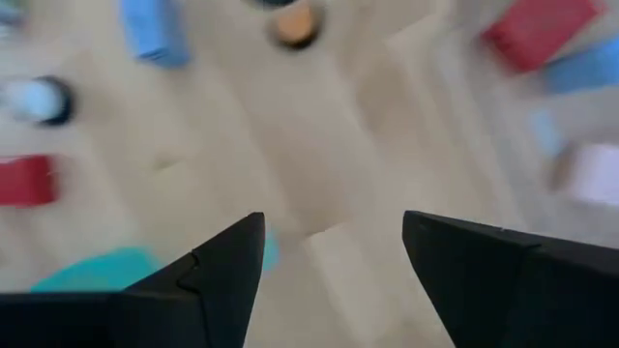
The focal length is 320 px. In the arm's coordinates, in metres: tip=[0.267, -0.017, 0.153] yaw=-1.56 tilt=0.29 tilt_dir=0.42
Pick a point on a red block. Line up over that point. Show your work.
Red block: pixel (26, 174)
Going straight down, the gripper lands at: (343, 176)
Gap right in the picture ≈ -0.275 m
Gap up in the picture ≈ 0.001 m
Picture right, in the arm's axes = (cos(yaw), sin(yaw)) = (cos(-1.56), sin(-1.56)) = (0.011, -1.000)
Picture up, in the arm's axes = (-sin(yaw), cos(yaw)) = (1.000, 0.011)
Move = gap right · picture right + gap up · picture up = -0.275 · (0.011, -1.000) + 0.001 · (1.000, 0.011) = (-0.002, 0.275) m
New position = tip + move = (0.267, -0.017) + (-0.002, 0.275) = (0.265, 0.258) m
Length of the move = √((-0.002)² + 0.275²) = 0.275 m
Lined up already (within 0.02 m)? 0.275 ≥ 0.02, so no
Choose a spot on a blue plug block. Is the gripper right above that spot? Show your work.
Blue plug block: pixel (151, 15)
Going straight down, the gripper lands at: (343, 176)
Gap right in the picture ≈ -0.141 m
Gap up in the picture ≈ 0.122 m
Picture right, in the arm's axes = (cos(yaw), sin(yaw)) = (cos(-1.56), sin(-1.56)) = (0.011, -1.000)
Picture up, in the arm's axes = (-sin(yaw), cos(yaw)) = (1.000, 0.011)
Move = gap right · picture right + gap up · picture up = -0.141 · (0.011, -1.000) + 0.122 · (1.000, 0.011) = (0.120, 0.142) m
New position = tip + move = (0.267, -0.017) + (0.120, 0.142) = (0.387, 0.125) m
Length of the move = √(0.120² + 0.142²) = 0.186 m
Lined up (within 0.02 m)? 0.186 ≥ 0.02, so no
